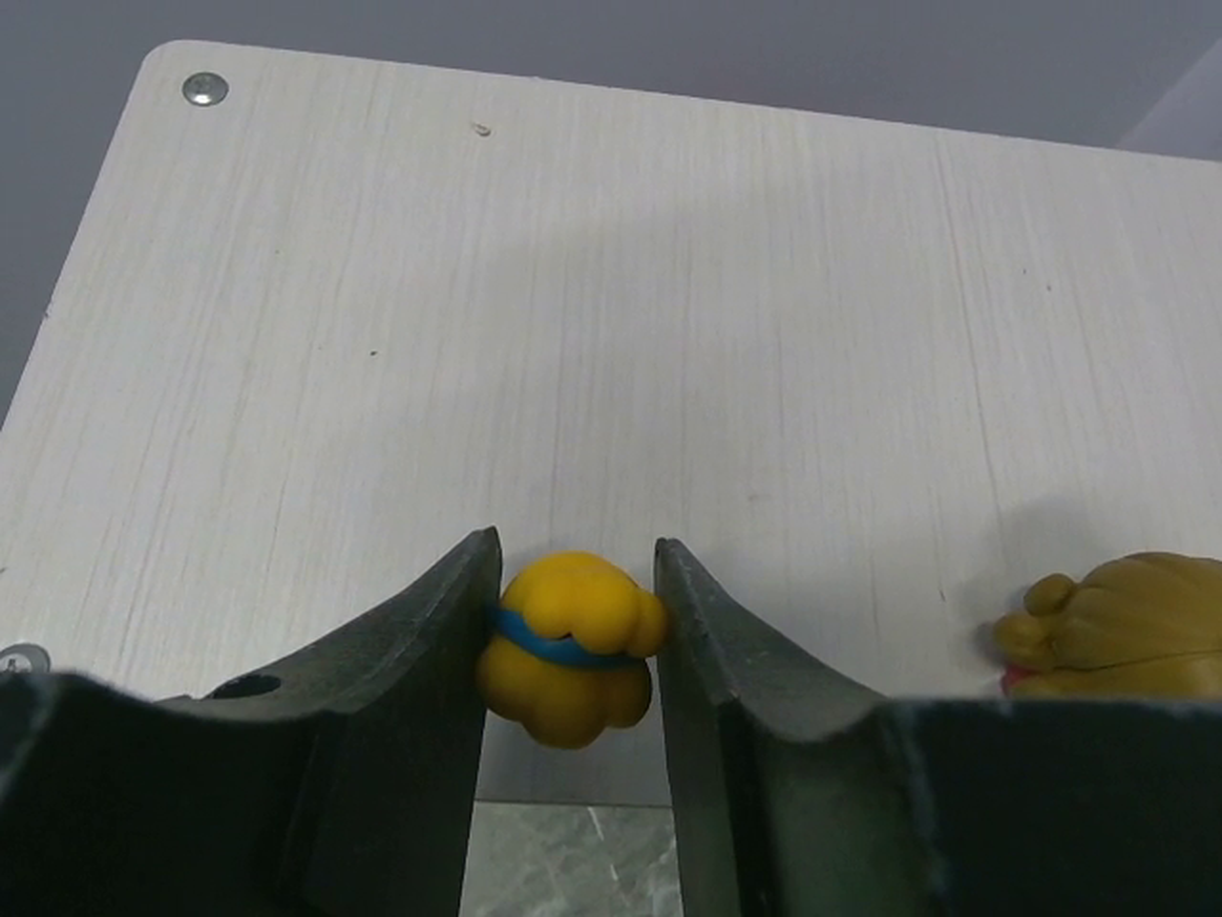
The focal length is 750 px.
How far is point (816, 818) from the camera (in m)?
0.046
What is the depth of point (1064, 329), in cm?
21.2
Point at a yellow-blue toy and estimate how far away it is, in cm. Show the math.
Location: (566, 650)
Opposite edges: (545, 744), (602, 560)
Span in pixels = √((602 - 545)² + (744 - 560)²) = 193 px
Real span ≈ 3.1 cm
Distance = focal length × real span / span in pixels = 750 × 3.1 / 193 = 12.0 cm
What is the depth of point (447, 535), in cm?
17.1
